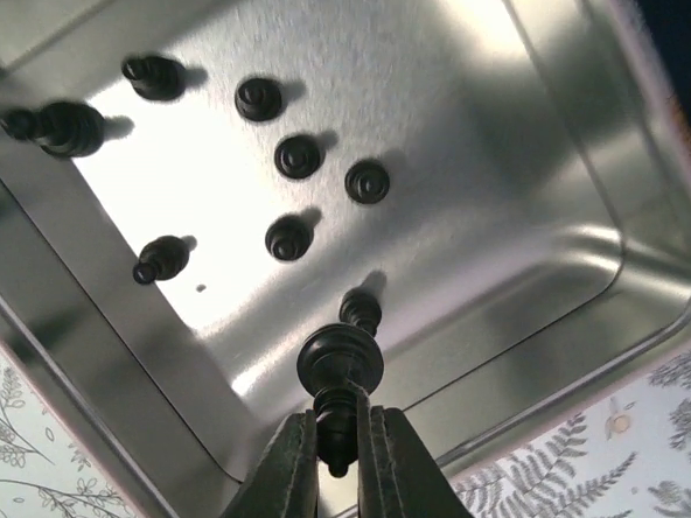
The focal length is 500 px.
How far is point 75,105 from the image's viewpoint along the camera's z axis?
0.551 ft

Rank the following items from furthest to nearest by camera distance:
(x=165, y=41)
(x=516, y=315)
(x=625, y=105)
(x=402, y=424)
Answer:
1. (x=516, y=315)
2. (x=165, y=41)
3. (x=625, y=105)
4. (x=402, y=424)

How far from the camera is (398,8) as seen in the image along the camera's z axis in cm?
17.0

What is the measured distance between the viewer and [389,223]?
184mm

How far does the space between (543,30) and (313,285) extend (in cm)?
11.8

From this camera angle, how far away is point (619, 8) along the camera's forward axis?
124mm

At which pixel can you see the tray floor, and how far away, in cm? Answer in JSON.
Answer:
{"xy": [493, 152], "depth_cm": 18.1}

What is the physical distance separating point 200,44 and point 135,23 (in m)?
0.022

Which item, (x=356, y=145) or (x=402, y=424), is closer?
(x=402, y=424)

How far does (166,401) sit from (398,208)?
0.116 metres

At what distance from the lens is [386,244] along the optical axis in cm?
18.6

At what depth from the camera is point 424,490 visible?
0.206ft

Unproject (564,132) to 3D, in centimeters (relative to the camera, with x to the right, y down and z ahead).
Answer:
(7.8, -4.5, 18.1)

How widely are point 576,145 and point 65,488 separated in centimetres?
24.2

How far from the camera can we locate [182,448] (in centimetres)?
18.4

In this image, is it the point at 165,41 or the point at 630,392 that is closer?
the point at 165,41

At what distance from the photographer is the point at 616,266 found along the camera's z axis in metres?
0.192

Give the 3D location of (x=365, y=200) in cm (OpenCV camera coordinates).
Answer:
(0.7, -2.0, 17.3)
